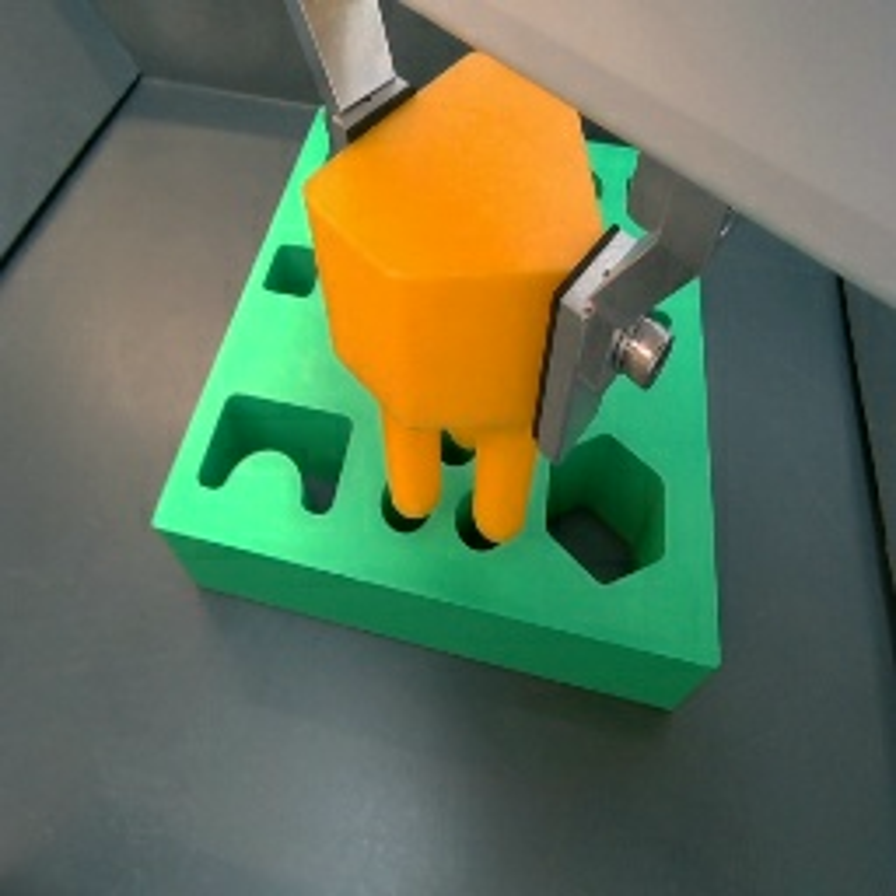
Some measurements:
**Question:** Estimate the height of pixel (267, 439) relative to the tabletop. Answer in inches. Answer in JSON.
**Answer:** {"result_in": 0.9}

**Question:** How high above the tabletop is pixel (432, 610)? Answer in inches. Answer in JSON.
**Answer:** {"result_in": 1.5}

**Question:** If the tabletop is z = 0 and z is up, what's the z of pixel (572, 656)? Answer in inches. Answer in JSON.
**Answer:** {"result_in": 1.2}

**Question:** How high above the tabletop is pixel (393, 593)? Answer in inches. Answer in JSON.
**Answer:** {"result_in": 1.8}

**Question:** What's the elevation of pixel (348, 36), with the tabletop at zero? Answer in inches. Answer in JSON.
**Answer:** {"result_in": 7.0}

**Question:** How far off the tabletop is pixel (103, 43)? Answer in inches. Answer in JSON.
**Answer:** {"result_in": 0.9}

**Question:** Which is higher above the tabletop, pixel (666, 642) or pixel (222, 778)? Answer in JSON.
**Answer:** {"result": "pixel (666, 642)"}

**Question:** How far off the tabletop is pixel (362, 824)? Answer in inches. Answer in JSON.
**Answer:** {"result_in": 0.0}

